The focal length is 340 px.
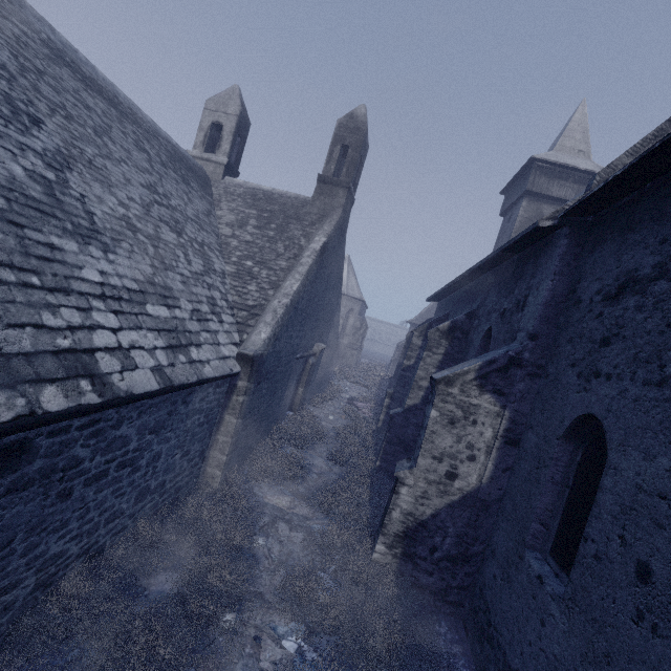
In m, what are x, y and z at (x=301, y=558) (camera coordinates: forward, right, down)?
(6.20, -0.63, 4.11)

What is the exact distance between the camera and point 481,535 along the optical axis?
5883 mm

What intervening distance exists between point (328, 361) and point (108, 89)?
14.2 m

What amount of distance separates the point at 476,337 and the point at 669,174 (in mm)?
5358

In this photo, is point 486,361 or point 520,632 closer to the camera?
point 520,632

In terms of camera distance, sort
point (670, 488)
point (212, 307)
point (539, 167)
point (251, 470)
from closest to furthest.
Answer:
point (670, 488)
point (212, 307)
point (251, 470)
point (539, 167)

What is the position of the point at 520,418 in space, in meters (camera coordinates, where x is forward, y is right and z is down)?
(5.80, 3.20, 1.44)

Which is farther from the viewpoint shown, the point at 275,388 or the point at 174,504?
the point at 275,388

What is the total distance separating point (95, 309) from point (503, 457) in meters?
6.66

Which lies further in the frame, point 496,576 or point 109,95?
point 109,95

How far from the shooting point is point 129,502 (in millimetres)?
5031

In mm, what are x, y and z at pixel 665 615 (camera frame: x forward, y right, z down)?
(2672, 2626, 2234)

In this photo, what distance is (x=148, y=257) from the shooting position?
618 centimetres

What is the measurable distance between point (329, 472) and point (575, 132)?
21741mm

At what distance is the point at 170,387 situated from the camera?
485 centimetres

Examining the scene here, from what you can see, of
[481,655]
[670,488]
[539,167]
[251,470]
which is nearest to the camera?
[670,488]

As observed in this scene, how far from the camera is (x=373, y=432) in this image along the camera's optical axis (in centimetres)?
1389

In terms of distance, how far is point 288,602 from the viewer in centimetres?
493

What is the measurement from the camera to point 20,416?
2.83 meters

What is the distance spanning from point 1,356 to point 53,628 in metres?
3.21

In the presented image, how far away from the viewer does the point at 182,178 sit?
35.1 ft

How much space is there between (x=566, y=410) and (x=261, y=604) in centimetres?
529

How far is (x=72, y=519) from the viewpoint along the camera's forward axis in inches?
158
